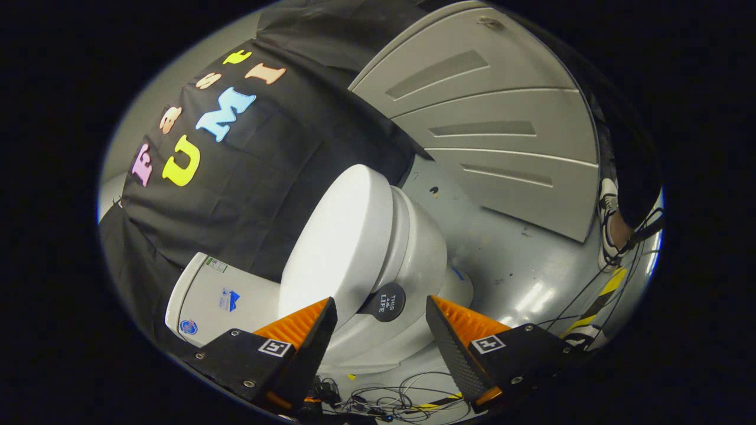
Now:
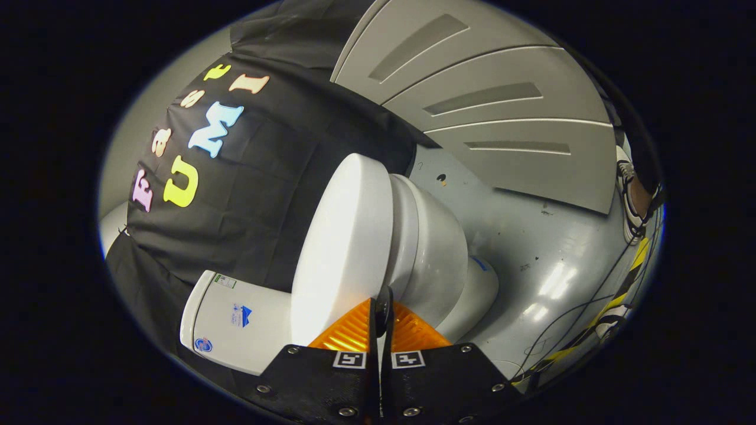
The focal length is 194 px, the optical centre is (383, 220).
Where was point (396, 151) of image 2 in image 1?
[394, 157]
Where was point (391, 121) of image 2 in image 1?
[394, 129]
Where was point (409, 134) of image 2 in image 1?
[409, 144]
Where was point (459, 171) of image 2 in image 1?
[451, 186]
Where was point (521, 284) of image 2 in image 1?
[495, 297]
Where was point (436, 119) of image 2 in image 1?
[438, 140]
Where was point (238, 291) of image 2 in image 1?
[228, 276]
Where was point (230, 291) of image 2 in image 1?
[220, 275]
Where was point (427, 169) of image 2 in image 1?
[421, 180]
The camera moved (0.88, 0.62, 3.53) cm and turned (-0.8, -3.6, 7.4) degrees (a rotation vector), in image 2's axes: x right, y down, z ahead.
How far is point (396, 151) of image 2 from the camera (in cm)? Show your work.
Same point in image 1: (394, 157)
Lens distortion: too large to triangulate
Depth ≈ 100.3 cm
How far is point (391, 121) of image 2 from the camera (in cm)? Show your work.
Same point in image 1: (394, 129)
Lens distortion: too large to triangulate
Depth ≈ 92.4 cm
